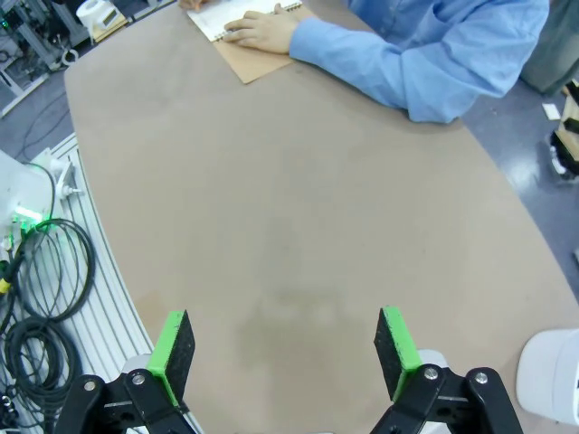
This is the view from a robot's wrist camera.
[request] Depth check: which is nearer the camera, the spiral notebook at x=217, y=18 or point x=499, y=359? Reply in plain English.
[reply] Of the spiral notebook at x=217, y=18 and point x=499, y=359, nearest the camera position is point x=499, y=359.
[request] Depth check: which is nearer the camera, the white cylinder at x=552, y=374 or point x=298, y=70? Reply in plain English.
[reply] Of the white cylinder at x=552, y=374 and point x=298, y=70, nearest the camera position is the white cylinder at x=552, y=374.
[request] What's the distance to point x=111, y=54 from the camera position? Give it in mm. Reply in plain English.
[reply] The range from the camera to point x=111, y=54 is 568 millimeters.
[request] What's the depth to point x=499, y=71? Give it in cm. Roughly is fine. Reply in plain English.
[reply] Point x=499, y=71 lies at roughly 39 centimeters from the camera.
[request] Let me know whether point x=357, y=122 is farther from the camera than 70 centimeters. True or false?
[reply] false
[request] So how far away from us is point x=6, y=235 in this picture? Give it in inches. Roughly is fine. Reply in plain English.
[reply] The z-distance from the camera to point x=6, y=235 is 21 inches.
